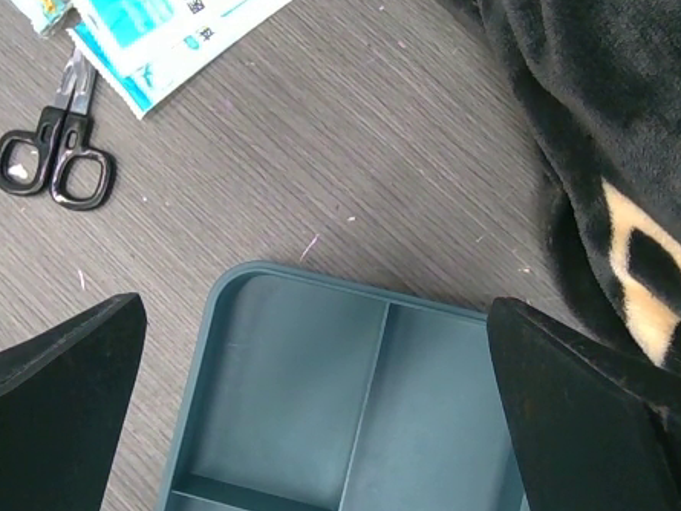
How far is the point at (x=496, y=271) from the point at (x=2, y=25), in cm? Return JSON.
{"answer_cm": 28.1}
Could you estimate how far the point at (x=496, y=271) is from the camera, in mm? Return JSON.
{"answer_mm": 292}
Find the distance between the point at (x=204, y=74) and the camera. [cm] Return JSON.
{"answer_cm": 29.8}
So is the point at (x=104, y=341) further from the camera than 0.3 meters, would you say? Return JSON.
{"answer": false}
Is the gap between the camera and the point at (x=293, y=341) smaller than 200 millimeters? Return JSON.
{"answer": false}
